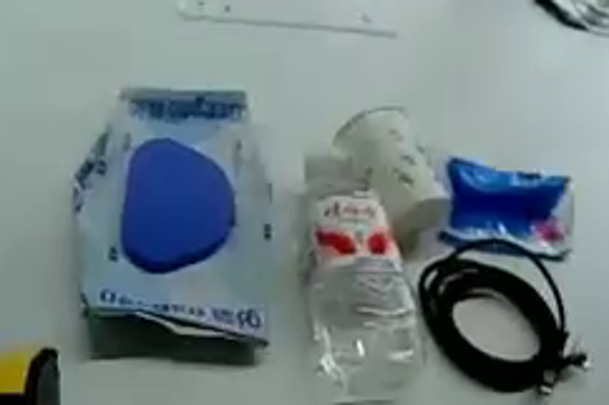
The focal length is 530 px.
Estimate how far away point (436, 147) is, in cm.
51.7
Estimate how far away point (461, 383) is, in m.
0.302
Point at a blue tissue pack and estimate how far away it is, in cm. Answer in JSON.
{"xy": [172, 187], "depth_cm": 33.9}
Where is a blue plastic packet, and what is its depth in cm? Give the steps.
Position in the image: (497, 205)
Endpoints: (502, 240), (513, 172)
Apparent span = √((513 - 502)² + (240 - 172)²) = 69 px
Real span ≈ 6.0 cm
Distance from the camera = focal length × real span / apparent span = 530 × 6.0 / 69 = 46.1 cm
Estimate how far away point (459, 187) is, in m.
0.426
